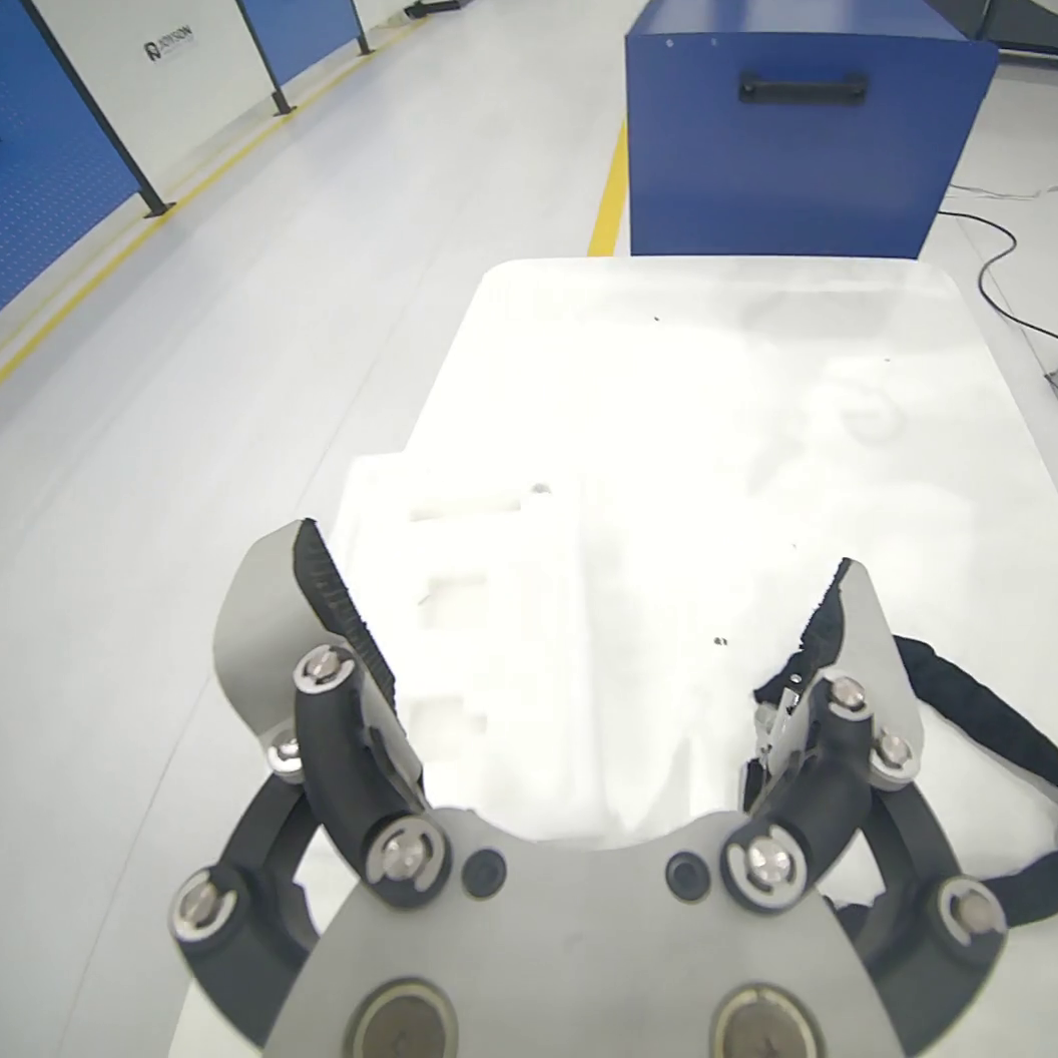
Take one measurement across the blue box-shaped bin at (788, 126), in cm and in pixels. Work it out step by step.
Real size ≈ 39.7 cm
Edge pixels: (628, 128), (969, 128)
Size in the image = 969 − 628 = 341 px
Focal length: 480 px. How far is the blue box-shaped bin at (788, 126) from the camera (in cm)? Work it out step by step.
Distance = focal length × real size ÷ size in the image = 480 × 39.7 ÷ 341 = 55.9 cm
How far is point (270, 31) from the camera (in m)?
2.847
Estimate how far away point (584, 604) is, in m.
0.337
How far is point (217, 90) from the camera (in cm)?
260.2
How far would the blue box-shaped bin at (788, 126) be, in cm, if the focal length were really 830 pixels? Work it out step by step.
Distance = focal length × real size ÷ size in the image = 830 × 39.7 ÷ 341 = 96.6 cm
